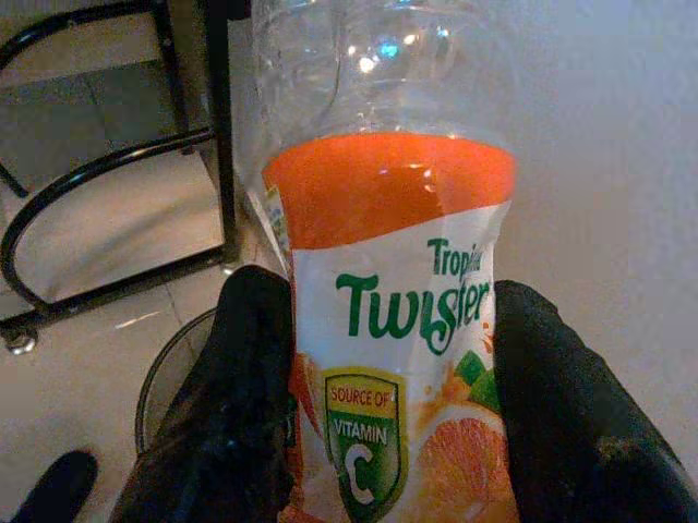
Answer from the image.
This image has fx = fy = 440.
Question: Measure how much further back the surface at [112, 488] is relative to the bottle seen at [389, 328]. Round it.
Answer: Around 57 cm, I think.

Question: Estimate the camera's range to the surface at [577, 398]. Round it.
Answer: That's 6 cm.

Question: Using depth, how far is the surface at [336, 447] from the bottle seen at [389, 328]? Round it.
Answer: Just about 2 cm.

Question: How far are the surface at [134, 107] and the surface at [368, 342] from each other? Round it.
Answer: roughly 93 cm

